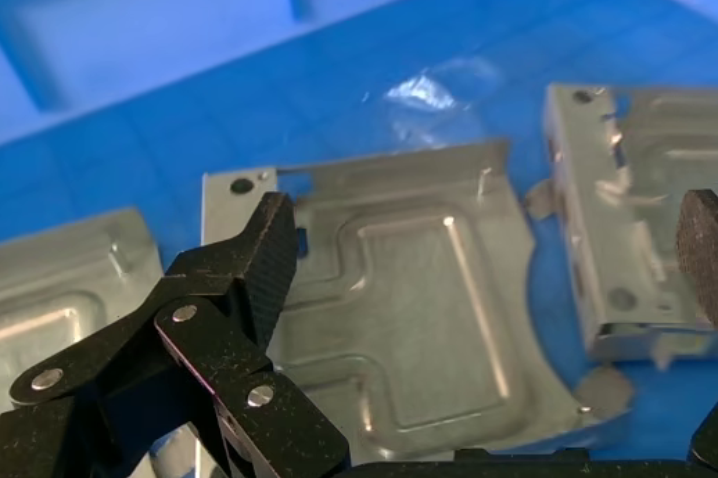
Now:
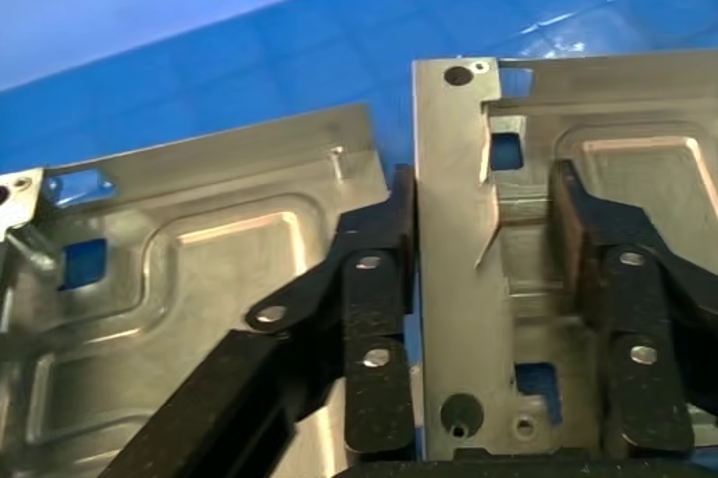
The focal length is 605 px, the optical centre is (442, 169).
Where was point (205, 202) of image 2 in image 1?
out of view
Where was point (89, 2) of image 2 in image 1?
out of view
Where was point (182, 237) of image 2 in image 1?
out of view
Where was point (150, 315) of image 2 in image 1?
out of view
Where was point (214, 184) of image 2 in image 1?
out of view
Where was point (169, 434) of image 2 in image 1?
on the gripper
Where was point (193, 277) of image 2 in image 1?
out of view
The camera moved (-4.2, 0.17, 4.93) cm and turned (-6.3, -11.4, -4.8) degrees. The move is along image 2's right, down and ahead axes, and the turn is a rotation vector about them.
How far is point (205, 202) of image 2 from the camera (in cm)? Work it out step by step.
In image 1: out of view, so can't triangulate
Estimated depth ≈ 19.3 cm
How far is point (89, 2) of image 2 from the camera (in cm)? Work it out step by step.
In image 1: out of view, so can't triangulate
Estimated depth ≈ 23.1 cm
